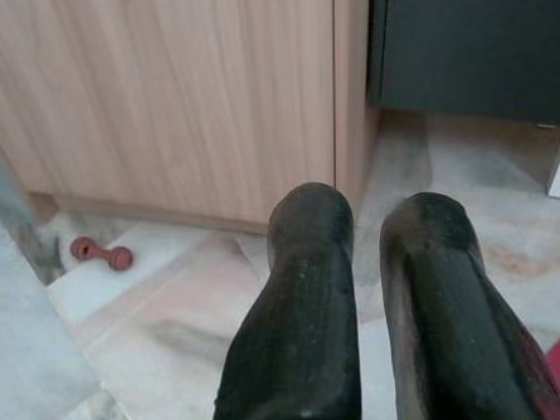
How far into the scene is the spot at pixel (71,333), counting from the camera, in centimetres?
82.3

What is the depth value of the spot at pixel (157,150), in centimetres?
78.2

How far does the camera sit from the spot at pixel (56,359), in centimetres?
79.4

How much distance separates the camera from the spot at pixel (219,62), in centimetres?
63.9

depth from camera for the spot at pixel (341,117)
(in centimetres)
65.0

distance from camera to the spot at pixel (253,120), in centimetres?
68.9

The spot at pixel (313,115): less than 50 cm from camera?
no

